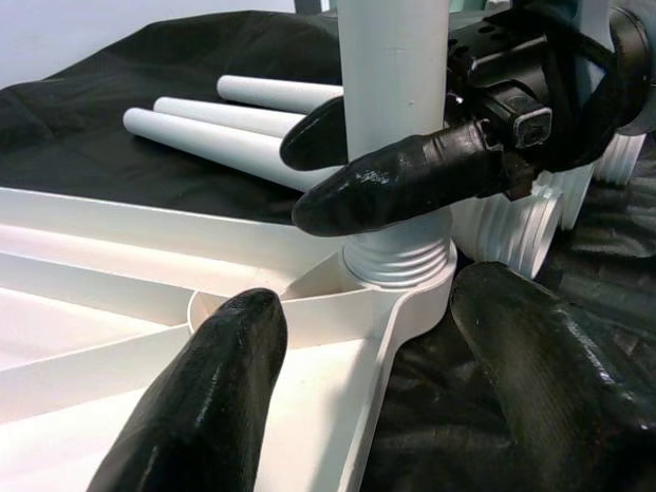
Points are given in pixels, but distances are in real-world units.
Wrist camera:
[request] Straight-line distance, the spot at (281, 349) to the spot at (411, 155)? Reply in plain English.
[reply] A string stretched from the spot at (281, 349) to the spot at (411, 155) would measure 7.4 centimeters.
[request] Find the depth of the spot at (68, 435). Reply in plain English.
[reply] The camera depth at the spot at (68, 435) is 15.4 centimeters.
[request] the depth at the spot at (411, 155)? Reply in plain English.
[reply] In camera coordinates, the spot at (411, 155) has a depth of 13.6 centimeters.
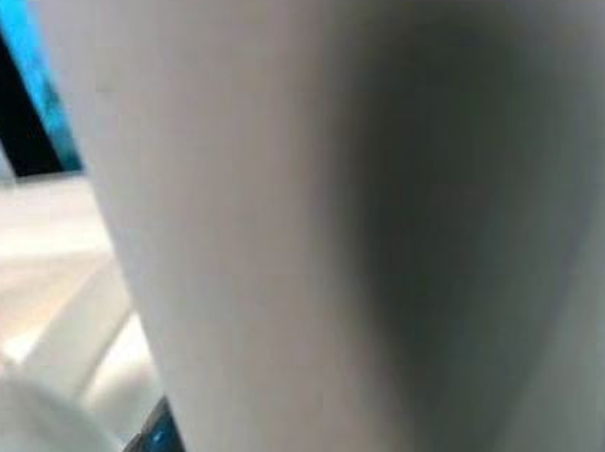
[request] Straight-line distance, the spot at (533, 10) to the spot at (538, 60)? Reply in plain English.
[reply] A string stretched from the spot at (533, 10) to the spot at (538, 60) would measure 0.3 centimeters.
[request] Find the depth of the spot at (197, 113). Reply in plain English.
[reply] The camera depth at the spot at (197, 113) is 3.9 centimeters.
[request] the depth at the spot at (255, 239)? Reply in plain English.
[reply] In camera coordinates, the spot at (255, 239) has a depth of 4.2 centimeters.
